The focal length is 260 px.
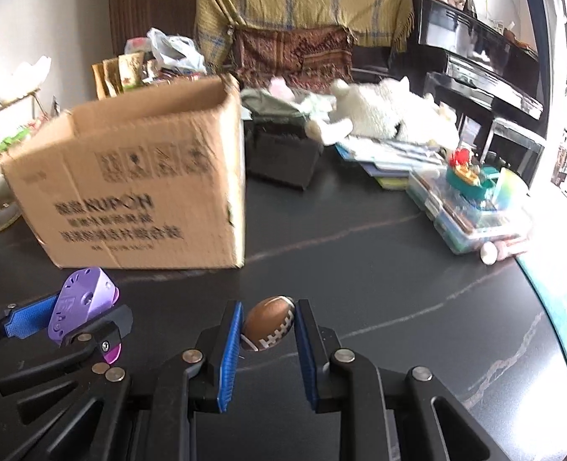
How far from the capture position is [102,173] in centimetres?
15.4

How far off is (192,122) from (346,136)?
35.9 centimetres

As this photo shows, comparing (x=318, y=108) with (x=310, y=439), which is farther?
(x=318, y=108)

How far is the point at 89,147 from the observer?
0.138m

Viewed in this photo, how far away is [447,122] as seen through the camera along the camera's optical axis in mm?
396

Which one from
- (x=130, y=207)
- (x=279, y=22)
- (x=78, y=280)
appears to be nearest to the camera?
(x=78, y=280)

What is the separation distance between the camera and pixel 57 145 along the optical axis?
0.129 meters

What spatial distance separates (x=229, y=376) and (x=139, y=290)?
7.48 inches

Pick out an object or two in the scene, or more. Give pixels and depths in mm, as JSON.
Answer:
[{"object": "dark table", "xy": [401, 292], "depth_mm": 231}, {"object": "small brown football", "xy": [269, 328], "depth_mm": 105}]

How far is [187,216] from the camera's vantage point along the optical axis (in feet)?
0.634

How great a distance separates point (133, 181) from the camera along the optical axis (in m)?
0.164

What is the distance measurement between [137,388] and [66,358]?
39mm

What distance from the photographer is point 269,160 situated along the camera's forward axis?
0.373 metres

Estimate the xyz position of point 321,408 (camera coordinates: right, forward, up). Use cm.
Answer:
(1.2, 6.2, -5.2)

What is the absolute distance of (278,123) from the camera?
0.409 m

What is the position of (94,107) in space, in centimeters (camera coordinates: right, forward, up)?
(-23.5, 23.3, 15.9)

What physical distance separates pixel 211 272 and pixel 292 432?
0.164 metres

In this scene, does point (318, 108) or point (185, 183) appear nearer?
point (185, 183)
